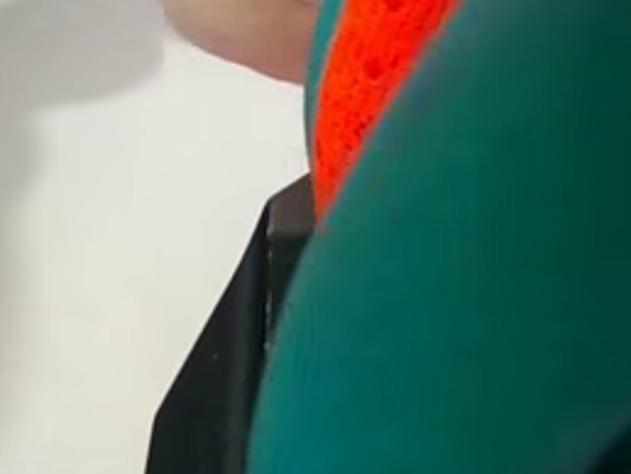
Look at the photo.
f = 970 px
How far back from the lens is point (226, 335) (m)?
0.076 m from the camera.
Tell me how far into the scene point (96, 103) sits, measured from the camera. Report lengths in m.
Depth: 0.376 m.
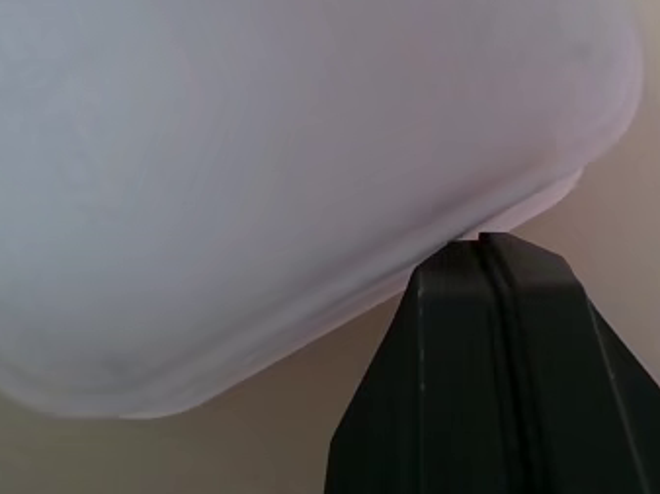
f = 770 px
How far back from the lens is point (254, 360) (m)?
0.085 m from the camera.
Tell me how far into the scene point (432, 215) sits, measured from the camera. Report lengths in m.
Depth: 0.087 m.
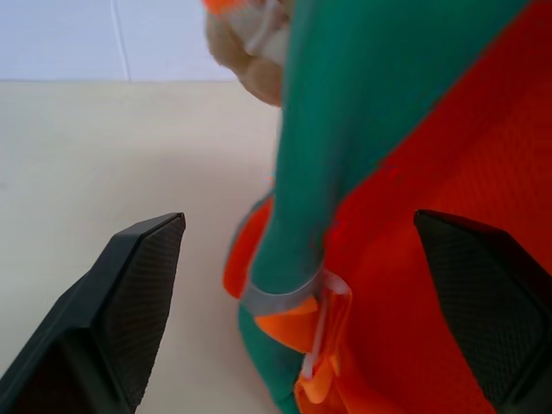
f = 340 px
How far back from the lens is point (149, 356) (m)?
0.075 m from the camera.
Tell me how far into the scene point (270, 322) sits, measured from the camera. Report lengths in m.
Depth: 0.115 m.
